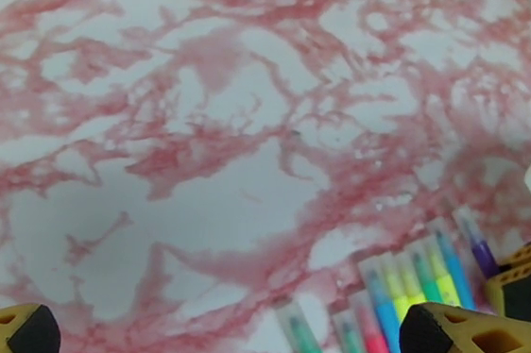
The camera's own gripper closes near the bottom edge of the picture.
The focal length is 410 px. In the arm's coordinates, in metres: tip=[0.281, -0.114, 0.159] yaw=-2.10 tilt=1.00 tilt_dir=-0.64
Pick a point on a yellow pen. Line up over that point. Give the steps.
Yellow pen: pixel (444, 280)
Where the gripper would land: (186, 337)
Offset right in the picture ≈ 0.193 m
Offset up in the picture ≈ 0.030 m
Picture right, in the arm's axes = (cos(yaw), sin(yaw)) = (cos(-2.10), sin(-2.10)) = (-0.505, -0.863)
Picture up, in the arm's axes = (-sin(yaw), cos(yaw)) = (0.863, -0.505)
Move = offset right × picture right + offset up × picture up = 0.193 × (-0.505, -0.863) + 0.030 × (0.863, -0.505) = (-0.072, -0.182) m
Target = tip + move = (0.281, -0.114) + (-0.072, -0.182) = (0.209, -0.296) m
Distance to move = √((-0.072)² + (-0.182)²) = 0.196 m
Lined up already (within 0.02 m)? 0.196 ≥ 0.02, so no
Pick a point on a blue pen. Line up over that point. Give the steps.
Blue pen: pixel (385, 312)
Where the gripper would land: (186, 337)
Offset right in the picture ≈ 0.135 m
Offset up in the picture ≈ 0.011 m
Picture right, in the arm's axes = (cos(yaw), sin(yaw)) = (cos(-2.10), sin(-2.10)) = (-0.505, -0.863)
Picture up, in the arm's axes = (-sin(yaw), cos(yaw)) = (0.863, -0.505)
Move = offset right × picture right + offset up × picture up = 0.135 × (-0.505, -0.863) + 0.011 × (0.863, -0.505) = (-0.059, -0.122) m
Target = tip + move = (0.281, -0.114) + (-0.059, -0.122) = (0.222, -0.236) m
Distance to move = √((-0.059)² + (-0.122)²) = 0.136 m
Lined up already (within 0.02 m)? 0.136 ≥ 0.02, so no
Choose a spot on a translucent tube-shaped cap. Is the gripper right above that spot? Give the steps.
Translucent tube-shaped cap: pixel (360, 300)
Where the gripper would land: (186, 337)
Offset right in the picture ≈ 0.116 m
Offset up in the picture ≈ 0.022 m
Picture right, in the arm's axes = (cos(yaw), sin(yaw)) = (cos(-2.10), sin(-2.10)) = (-0.505, -0.863)
Picture up, in the arm's axes = (-sin(yaw), cos(yaw)) = (0.863, -0.505)
Move = offset right × picture right + offset up × picture up = 0.116 × (-0.505, -0.863) + 0.022 × (0.863, -0.505) = (-0.040, -0.111) m
Target = tip + move = (0.281, -0.114) + (-0.040, -0.111) = (0.241, -0.225) m
Distance to move = √((-0.040)² + (-0.111)²) = 0.118 m
Lined up (within 0.02 m)? 0.118 ≥ 0.02, so no
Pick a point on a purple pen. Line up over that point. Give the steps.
Purple pen: pixel (465, 220)
Where the gripper would land: (186, 337)
Offset right in the picture ≈ 0.239 m
Offset up in the picture ≈ 0.082 m
Picture right, in the arm's axes = (cos(yaw), sin(yaw)) = (cos(-2.10), sin(-2.10)) = (-0.505, -0.863)
Picture up, in the arm's axes = (-sin(yaw), cos(yaw)) = (0.863, -0.505)
Move = offset right × picture right + offset up × picture up = 0.239 × (-0.505, -0.863) + 0.082 × (0.863, -0.505) = (-0.050, -0.248) m
Target = tip + move = (0.281, -0.114) + (-0.050, -0.248) = (0.231, -0.362) m
Distance to move = √((-0.050)² + (-0.248)²) = 0.253 m
Lined up already (within 0.02 m)? 0.253 ≥ 0.02, so no
